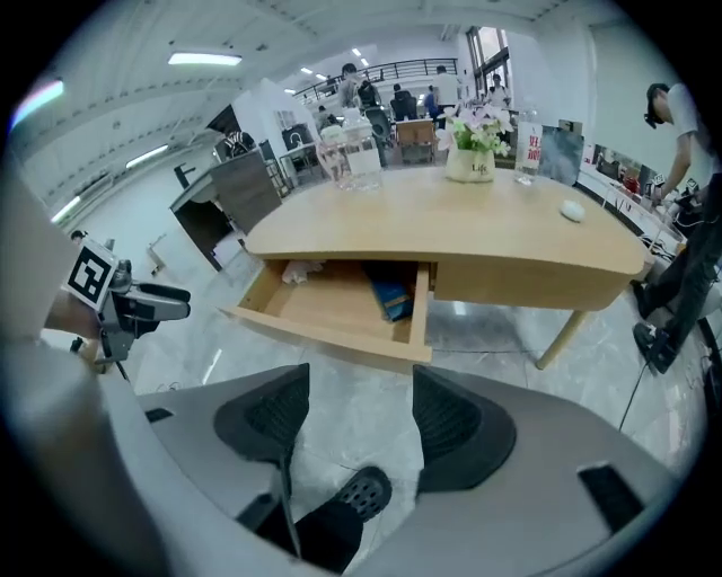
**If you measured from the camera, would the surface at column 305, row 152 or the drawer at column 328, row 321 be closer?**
drawer at column 328, row 321

